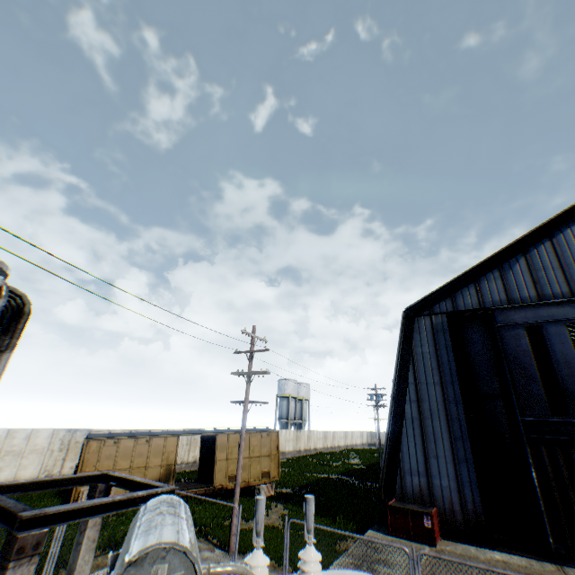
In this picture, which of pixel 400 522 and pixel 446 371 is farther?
pixel 446 371

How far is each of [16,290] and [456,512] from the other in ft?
59.2

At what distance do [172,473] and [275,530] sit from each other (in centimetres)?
744

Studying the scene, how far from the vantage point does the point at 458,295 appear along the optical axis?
659 inches

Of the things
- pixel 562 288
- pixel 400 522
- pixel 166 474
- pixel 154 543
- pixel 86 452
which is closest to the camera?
pixel 154 543

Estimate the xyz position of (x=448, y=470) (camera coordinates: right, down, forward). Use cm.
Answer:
(783, 887, 1395)

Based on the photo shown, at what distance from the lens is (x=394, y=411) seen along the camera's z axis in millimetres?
16078

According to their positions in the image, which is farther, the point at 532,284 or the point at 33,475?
the point at 33,475

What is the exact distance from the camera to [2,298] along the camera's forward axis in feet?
11.6

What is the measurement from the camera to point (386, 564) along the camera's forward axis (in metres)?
10.1

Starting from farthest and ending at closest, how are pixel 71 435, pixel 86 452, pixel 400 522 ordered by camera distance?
pixel 71 435 → pixel 86 452 → pixel 400 522

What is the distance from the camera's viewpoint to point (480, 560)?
10.9 metres

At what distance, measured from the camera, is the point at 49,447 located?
62.3 feet

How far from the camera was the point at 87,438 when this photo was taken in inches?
639

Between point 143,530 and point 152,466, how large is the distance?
18.0 meters

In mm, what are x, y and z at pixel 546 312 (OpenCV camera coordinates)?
(12868, 1227, 14273)

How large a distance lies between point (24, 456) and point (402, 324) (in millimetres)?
24690

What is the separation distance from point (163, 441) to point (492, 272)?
2229 centimetres

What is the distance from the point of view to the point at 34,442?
60.3ft

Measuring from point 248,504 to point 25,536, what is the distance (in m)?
17.5

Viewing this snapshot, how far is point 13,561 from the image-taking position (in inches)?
136

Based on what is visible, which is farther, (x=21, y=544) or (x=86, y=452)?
(x=86, y=452)

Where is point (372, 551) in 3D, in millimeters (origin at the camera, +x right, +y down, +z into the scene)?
(3295, 10232, 11156)
